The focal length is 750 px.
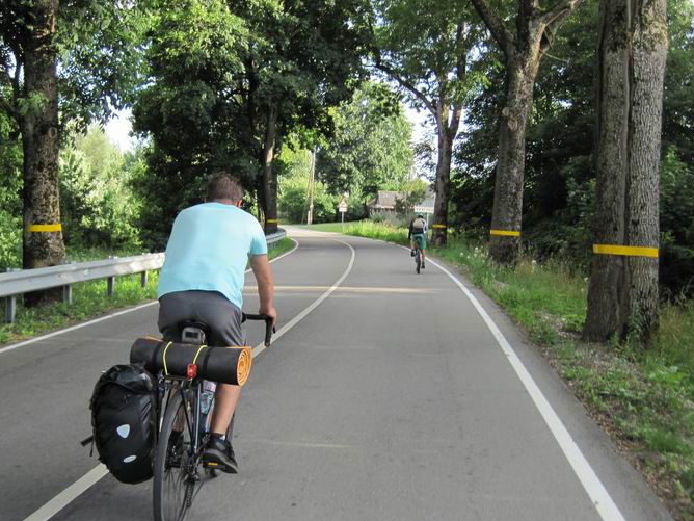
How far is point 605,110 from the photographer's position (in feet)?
31.8

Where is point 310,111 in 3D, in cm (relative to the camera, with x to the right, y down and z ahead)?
(-177, -709, 3583)

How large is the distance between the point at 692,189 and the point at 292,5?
740 inches

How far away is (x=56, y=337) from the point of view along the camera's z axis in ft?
32.4

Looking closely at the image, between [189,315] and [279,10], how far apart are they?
93.6ft

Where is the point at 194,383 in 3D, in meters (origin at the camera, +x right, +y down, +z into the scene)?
(-0.80, 0.64, 3.88)

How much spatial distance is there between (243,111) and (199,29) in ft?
26.9

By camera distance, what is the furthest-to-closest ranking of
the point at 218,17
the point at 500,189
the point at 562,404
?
the point at 218,17
the point at 500,189
the point at 562,404

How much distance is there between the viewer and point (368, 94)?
37.4 m

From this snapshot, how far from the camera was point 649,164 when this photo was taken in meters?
9.46

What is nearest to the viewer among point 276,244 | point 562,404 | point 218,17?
point 562,404

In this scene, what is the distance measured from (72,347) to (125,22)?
7.03 m

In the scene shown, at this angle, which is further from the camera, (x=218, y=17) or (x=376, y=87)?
(x=376, y=87)

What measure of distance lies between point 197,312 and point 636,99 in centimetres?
742

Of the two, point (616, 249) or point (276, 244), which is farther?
point (276, 244)

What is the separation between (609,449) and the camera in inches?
215

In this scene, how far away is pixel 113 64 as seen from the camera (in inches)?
529

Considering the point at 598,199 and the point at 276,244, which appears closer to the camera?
the point at 598,199

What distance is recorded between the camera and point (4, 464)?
15.8 feet

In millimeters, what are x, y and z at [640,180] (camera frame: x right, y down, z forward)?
(3668, -998, 9437)

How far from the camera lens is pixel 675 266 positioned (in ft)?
67.2

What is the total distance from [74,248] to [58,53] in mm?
18827

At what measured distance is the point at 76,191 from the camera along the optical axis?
31.0m
